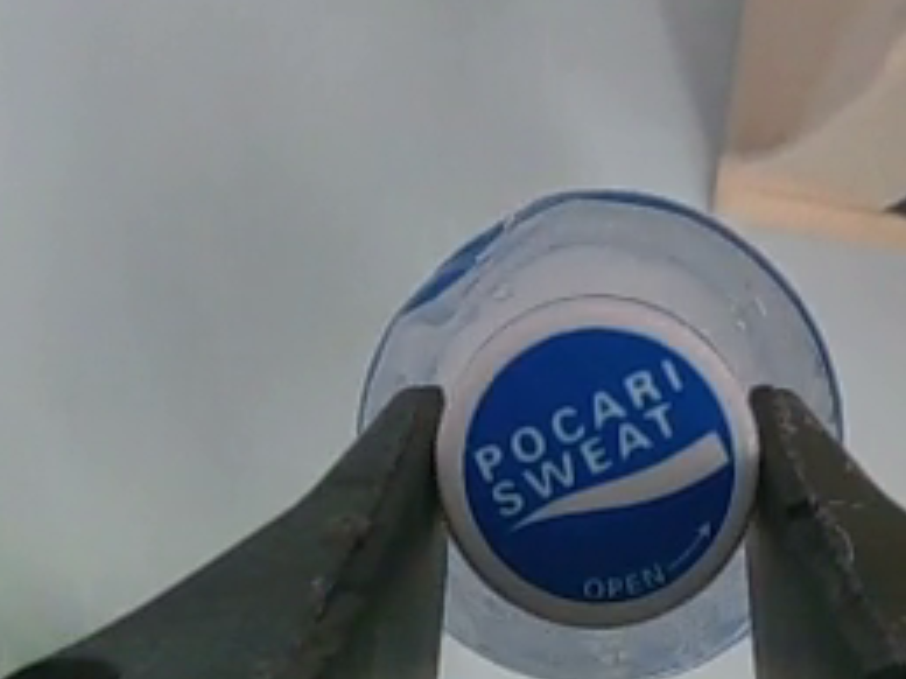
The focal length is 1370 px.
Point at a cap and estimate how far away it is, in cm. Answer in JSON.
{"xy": [599, 442], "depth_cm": 12.8}
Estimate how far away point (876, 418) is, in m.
0.484
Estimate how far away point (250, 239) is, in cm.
47.8
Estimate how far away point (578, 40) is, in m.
0.496
